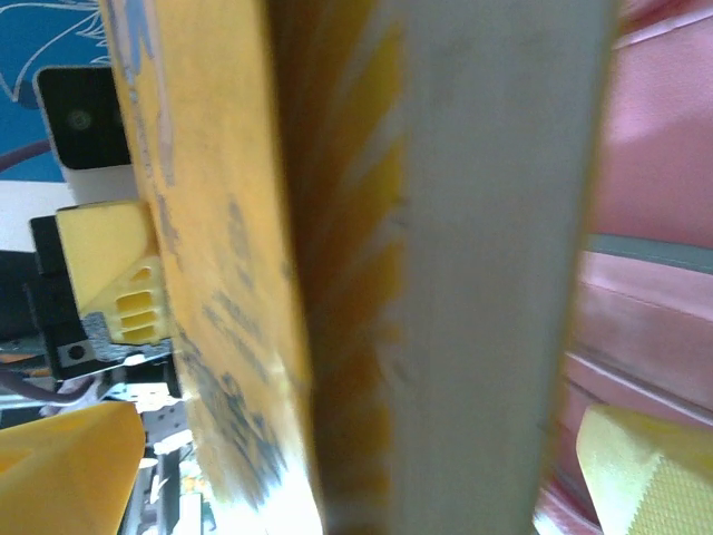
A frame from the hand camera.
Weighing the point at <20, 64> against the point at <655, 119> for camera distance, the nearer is the point at <655, 119>.
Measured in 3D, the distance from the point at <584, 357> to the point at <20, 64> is 68 centimeters.
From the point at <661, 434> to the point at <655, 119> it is 16 centimeters.
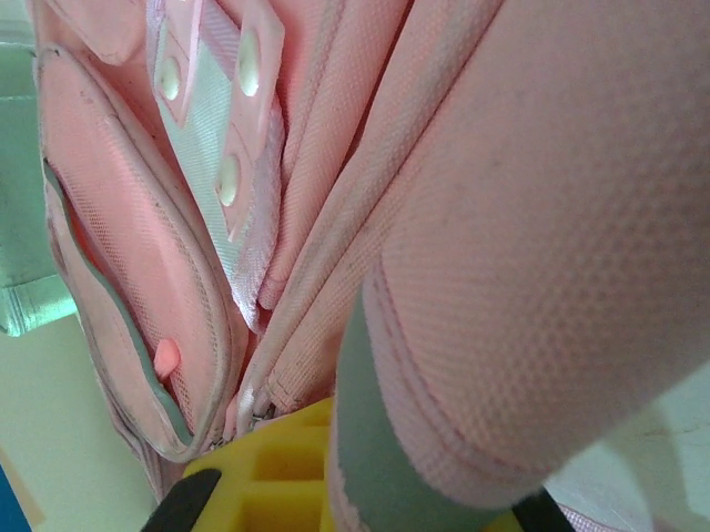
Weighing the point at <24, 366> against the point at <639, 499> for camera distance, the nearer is the point at <639, 499>.
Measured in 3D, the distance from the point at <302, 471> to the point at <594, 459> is 14 centimeters.
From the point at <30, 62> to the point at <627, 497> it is 52 centimeters.
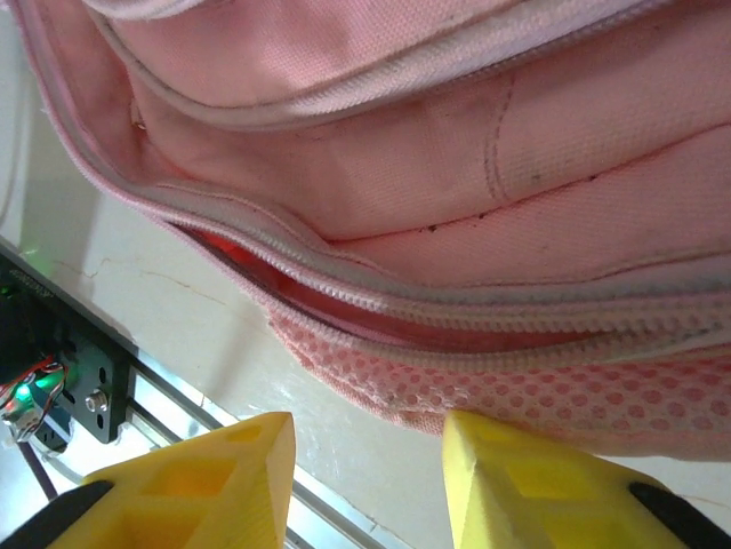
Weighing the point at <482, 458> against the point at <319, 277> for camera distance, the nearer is the point at <482, 458>.
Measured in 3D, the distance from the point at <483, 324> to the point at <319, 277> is 4 centimeters.
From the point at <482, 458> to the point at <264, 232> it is 7 centimeters.
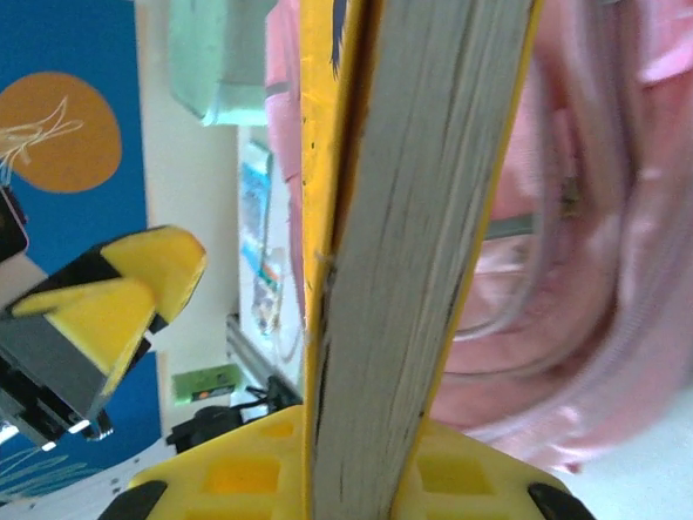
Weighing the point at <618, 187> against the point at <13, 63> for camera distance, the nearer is the point at <618, 187>.
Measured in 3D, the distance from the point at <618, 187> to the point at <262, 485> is 17 centimeters.
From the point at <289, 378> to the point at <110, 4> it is 57 centimeters.
